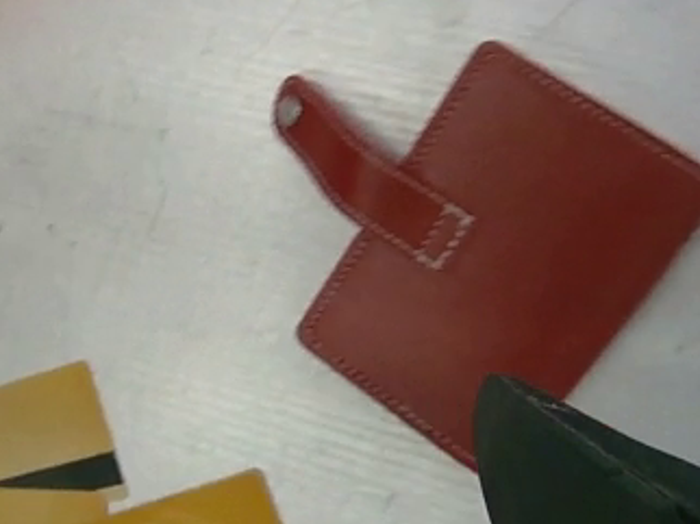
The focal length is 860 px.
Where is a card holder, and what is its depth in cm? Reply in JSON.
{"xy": [518, 275], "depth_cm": 23.6}
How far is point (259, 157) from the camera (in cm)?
28.4
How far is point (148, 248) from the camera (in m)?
0.303
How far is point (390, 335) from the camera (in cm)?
25.2
